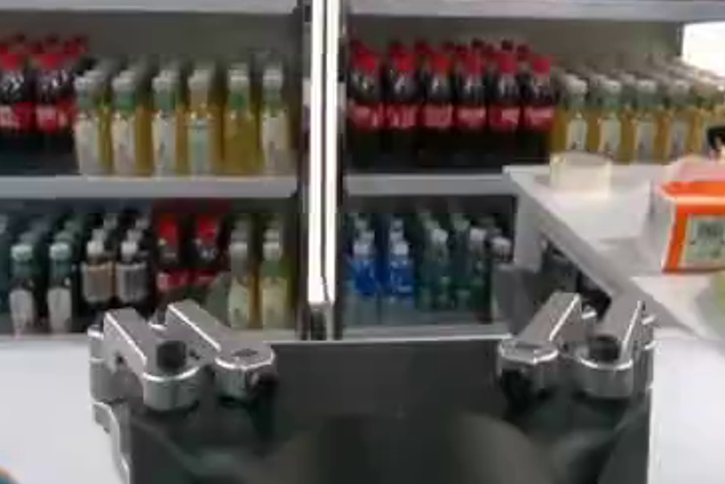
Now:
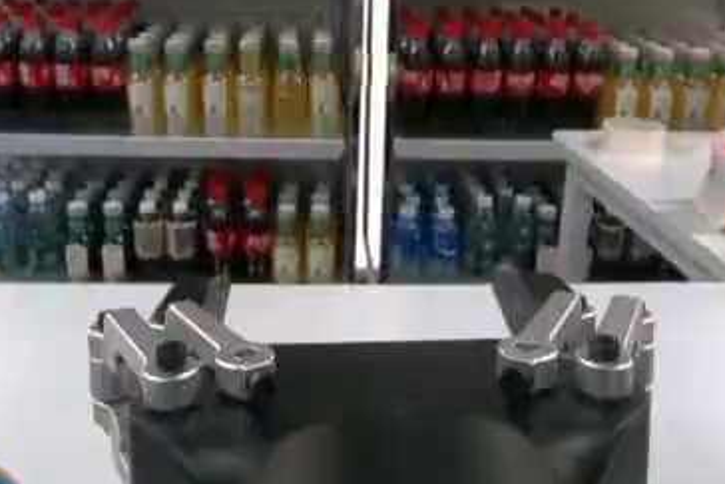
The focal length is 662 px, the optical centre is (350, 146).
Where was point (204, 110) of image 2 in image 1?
[152, 149]
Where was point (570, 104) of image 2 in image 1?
[522, 137]
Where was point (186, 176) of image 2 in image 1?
[137, 215]
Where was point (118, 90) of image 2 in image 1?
[64, 129]
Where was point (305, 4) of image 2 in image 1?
[256, 41]
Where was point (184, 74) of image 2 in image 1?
[132, 113]
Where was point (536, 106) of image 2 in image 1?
[488, 139]
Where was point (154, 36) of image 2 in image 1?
[101, 74]
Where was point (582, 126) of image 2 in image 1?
[533, 160]
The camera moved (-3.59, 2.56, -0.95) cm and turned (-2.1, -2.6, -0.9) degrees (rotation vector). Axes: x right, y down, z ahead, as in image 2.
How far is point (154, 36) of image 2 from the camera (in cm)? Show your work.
Same point in image 1: (101, 74)
Lens distortion: small
Without the rotation = (101, 74) rotated by (2.1, 2.6, 0.9) degrees = (135, 47)
Disparity in x = 135 - 154 = -19 px
Pixels from centre = 135 - 350 = -215 px
Depth = (focal length * move right - pixels from centre * move ahead) / disparity = (662 * (-3.59) - (-215) * (-0.95)) / (-19) = (-2376.58 - 204.25) / (-19) = -2580.83 / (-19) = 135.8 cm
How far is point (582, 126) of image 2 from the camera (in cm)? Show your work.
Same point in image 1: (533, 160)
Lens distortion: small
Without the rotation = (533, 160) rotated by (2.1, 2.6, 0.9) degrees = (566, 139)
Disparity in x = 566 - 582 = -16 px
Pixels from centre = 566 - 350 = 216 px
Depth = (focal length * move right - pixels from centre * move ahead) / disparity = (662 * (-3.59) - 216 * (-0.95)) / (-16) = (-2376.58 - (-205.2)) / (-16) = -2171.38 / (-16) = 135.7 cm
